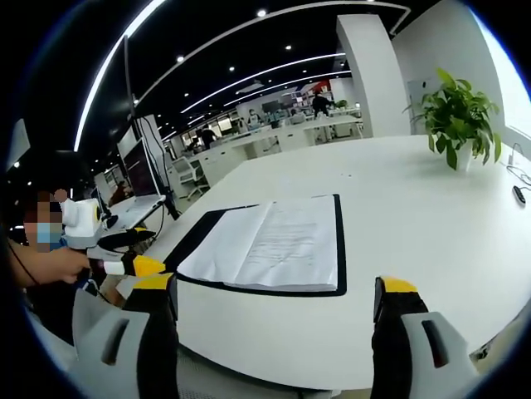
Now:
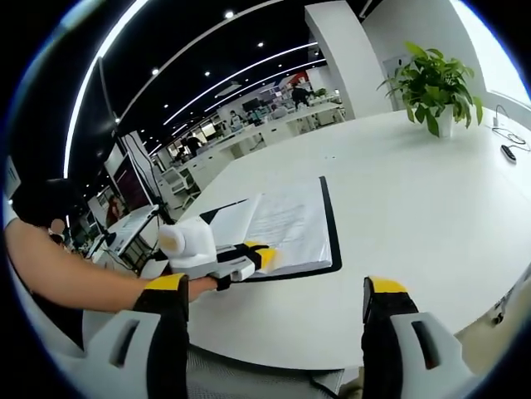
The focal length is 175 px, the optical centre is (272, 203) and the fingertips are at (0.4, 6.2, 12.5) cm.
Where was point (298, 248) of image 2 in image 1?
[305, 267]
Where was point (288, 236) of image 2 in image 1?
[296, 252]
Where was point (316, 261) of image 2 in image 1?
[323, 283]
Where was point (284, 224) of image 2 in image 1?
[294, 238]
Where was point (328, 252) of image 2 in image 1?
[335, 275]
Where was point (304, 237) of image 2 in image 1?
[312, 256]
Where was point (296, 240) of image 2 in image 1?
[304, 258]
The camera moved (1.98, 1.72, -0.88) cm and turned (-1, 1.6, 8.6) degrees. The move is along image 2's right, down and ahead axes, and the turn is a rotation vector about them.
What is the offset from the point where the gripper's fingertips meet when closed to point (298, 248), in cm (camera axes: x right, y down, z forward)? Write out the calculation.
Match in image 1: (305, 267)
Lens distortion: too large to triangulate
Depth ≈ 29.4 cm
Right of the camera ≈ 4.4 cm
Down from the camera ≈ 7.9 cm
Offset = (right, down, depth) − fingertips = (4.4, 7.9, 29.4) − (0.4, 6.2, 12.5) = (4.0, 1.7, 16.9) cm
Between the fingers? no
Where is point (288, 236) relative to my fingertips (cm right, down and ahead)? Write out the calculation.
Match in image 1: (296, 252)
Lens distortion: too large to triangulate
Depth ≈ 33.5 cm
Right of the camera ≈ 3.0 cm
Down from the camera ≈ 6.5 cm
Offset = (right, down, depth) − fingertips = (3.0, 6.5, 33.5) − (0.4, 6.2, 12.5) = (2.6, 0.3, 21.0) cm
Between the fingers? no
